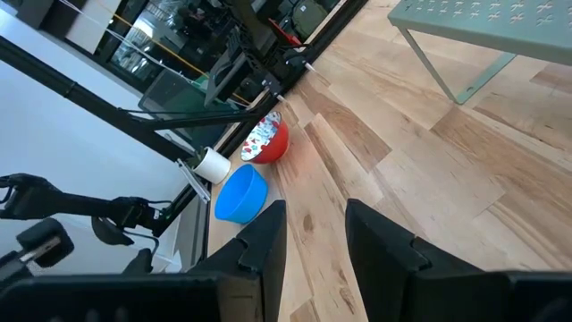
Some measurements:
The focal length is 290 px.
Operator: what is distance of the spot at (x=162, y=48) to the camera
Robot: 3.310 m
Operator: what is distance of the spot at (x=343, y=282) to the camera
Robot: 0.315 m
Operator: what is distance of the spot at (x=268, y=141) to the camera
Robot: 0.582 m
Operator: what is distance of the spot at (x=473, y=259) to the camera
Robot: 0.232 m
Operator: what is distance of the spot at (x=378, y=133) to the camera
Robot: 0.407 m
Operator: what is distance of the spot at (x=182, y=238) to the camera
Robot: 0.762 m
Operator: If I'm looking through this camera, how far away is the spot at (x=19, y=105)?
Robot: 2.658 m
